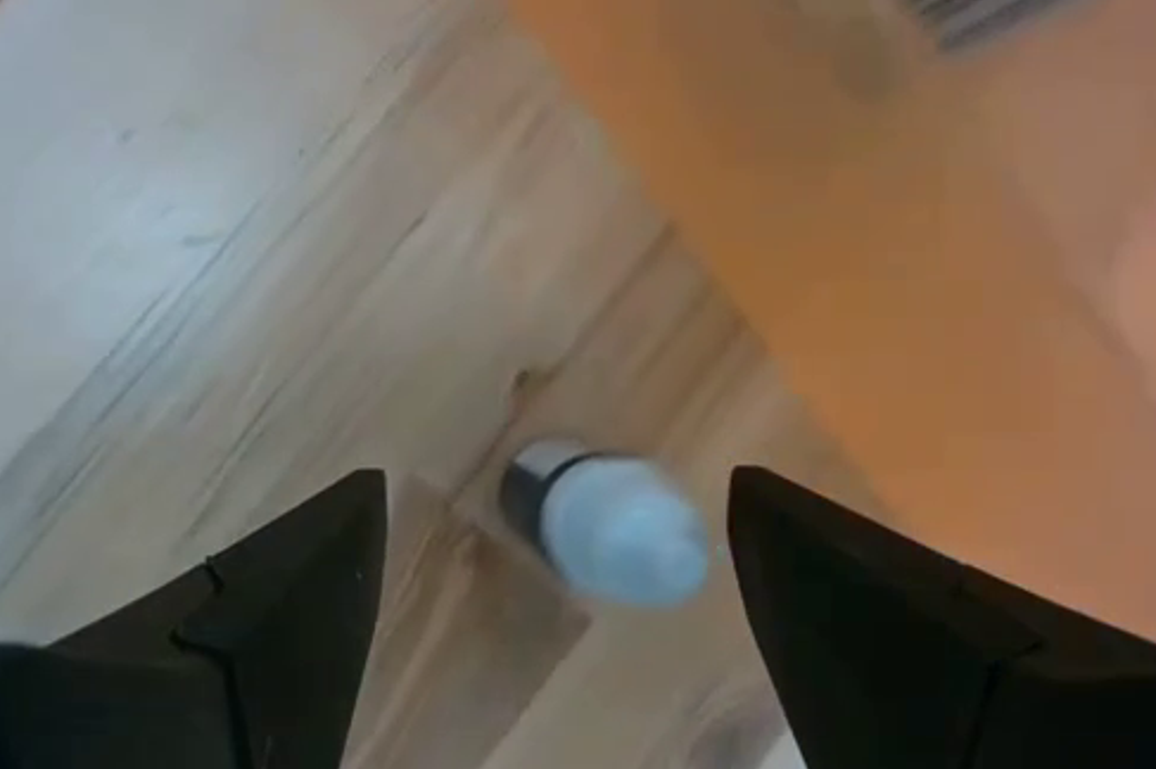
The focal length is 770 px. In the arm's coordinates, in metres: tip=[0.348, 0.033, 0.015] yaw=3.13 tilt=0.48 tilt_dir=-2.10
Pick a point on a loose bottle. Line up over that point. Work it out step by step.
Loose bottle: at (606, 520)
Where the gripper would land: (565, 506)
Offset right in the image ≈ -0.001 m
Offset up in the image ≈ -0.001 m
Image right, in the arm's axes = (cos(yaw), sin(yaw)) = (cos(3.13), sin(3.13)) = (-1.000, 0.012)
Image up, in the arm's axes = (-sin(yaw), cos(yaw)) = (-0.012, -1.000)
Move = offset right × image right + offset up × image up = -0.001 × (-1.000, 0.012) + (-0.001) × (-0.012, -1.000) = (0.001, 0.001) m
Target = tip + move = (0.348, 0.033) + (0.001, 0.001) = (0.349, 0.034) m
Length of the move = √(0.001² + 0.001²) = 0.001 m
Lined up already (within 0.02 m)? 0.001 < 0.02, so yes
